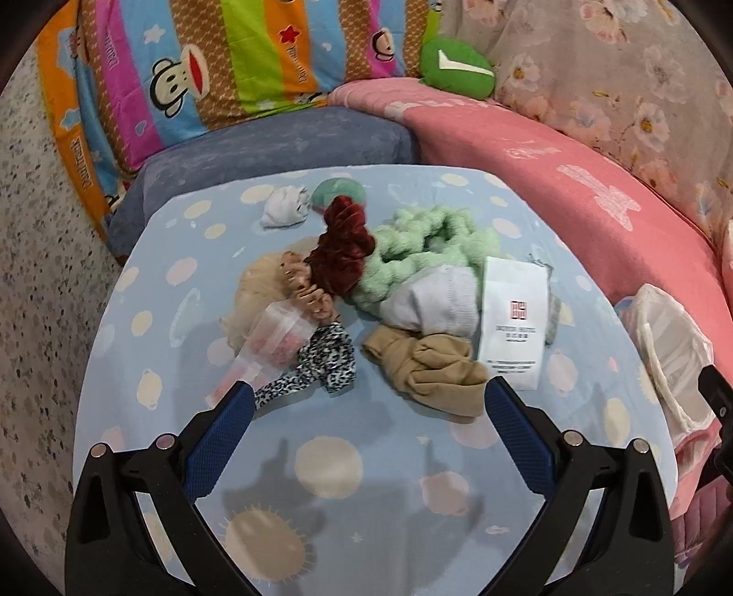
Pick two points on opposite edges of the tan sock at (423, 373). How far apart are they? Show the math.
Actual size ≈ 5.0 cm
Edges: (417, 401), (434, 334)
Size in the image = √((434 - 417)² + (401 - 334)²) = 69 px
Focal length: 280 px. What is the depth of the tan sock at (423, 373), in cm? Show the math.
Distance from the camera = focal length · actual size / size in the image = 280 · 5.0 / 69 = 20.3 cm
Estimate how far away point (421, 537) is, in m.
0.141
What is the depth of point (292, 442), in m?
0.185
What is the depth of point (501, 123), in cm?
66.4
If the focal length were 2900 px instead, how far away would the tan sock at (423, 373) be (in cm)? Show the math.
Distance from the camera = focal length · actual size / size in the image = 2900 · 5.0 / 69 = 210.1 cm
